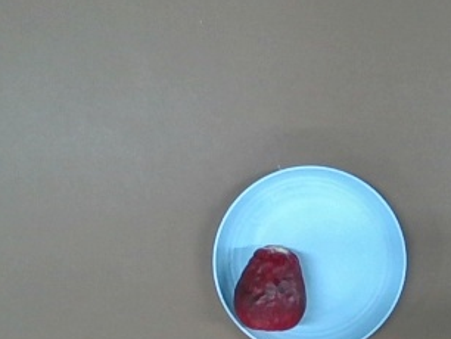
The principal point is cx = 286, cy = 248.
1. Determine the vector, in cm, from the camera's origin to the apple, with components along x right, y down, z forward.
(-1.5, 3.8, 54.3)
